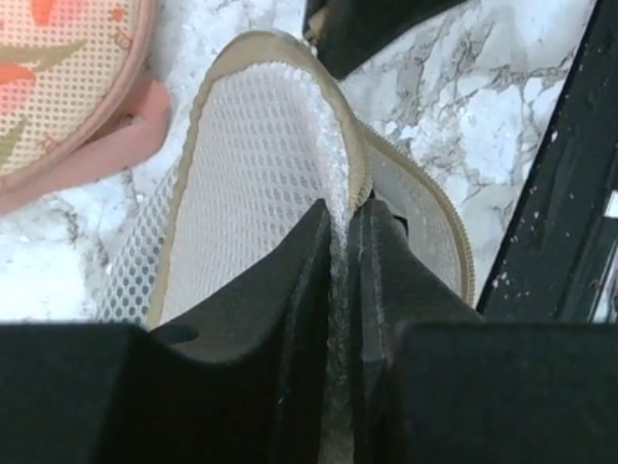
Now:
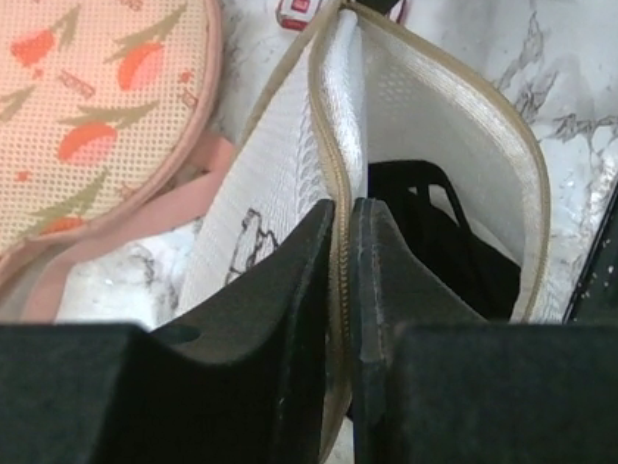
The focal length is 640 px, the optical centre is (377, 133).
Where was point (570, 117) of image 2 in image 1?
[504, 67]
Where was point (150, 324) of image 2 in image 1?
[78, 284]
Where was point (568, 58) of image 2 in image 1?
[504, 8]
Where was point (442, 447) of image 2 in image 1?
on the gripper
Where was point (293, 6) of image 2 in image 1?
out of view
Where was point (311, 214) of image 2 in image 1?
on the gripper
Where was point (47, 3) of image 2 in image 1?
out of view
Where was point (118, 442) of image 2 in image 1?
on the gripper
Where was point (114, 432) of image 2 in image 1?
on the gripper
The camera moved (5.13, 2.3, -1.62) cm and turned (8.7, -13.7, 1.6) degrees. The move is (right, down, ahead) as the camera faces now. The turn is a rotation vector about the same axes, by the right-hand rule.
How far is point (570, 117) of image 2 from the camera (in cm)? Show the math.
Same point in image 1: (504, 67)
Lens distortion: small
Without the rotation = (504, 67) rotated by (-8.7, 13.7, -1.6) degrees = (673, 157)
Shift in x = 673 - 570 = 103 px
Pixels from centre = 673 - 377 = 296 px
Depth = (focal length * move right - pixels from centre * move ahead) / shift = (640 * 5.13 - 296 * (-1.62)) / 103 = (3283.2 - (-479.52)) / 103 = 3762.72 / 103 = 36.5 cm
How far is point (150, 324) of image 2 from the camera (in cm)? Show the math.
Same point in image 1: (78, 284)
Lens distortion: small
Without the rotation = (78, 284) rotated by (-8.7, 13.7, -1.6) degrees = (245, 381)
Shift in x = 245 - 150 = 95 px
Pixels from centre = 245 - 377 = -132 px
Depth = (focal length * move right - pixels from centre * move ahead) / shift = (640 * 5.13 - (-132) * (-1.62)) / 95 = (3283.2 - 213.84) / 95 = 3069.36 / 95 = 32.3 cm
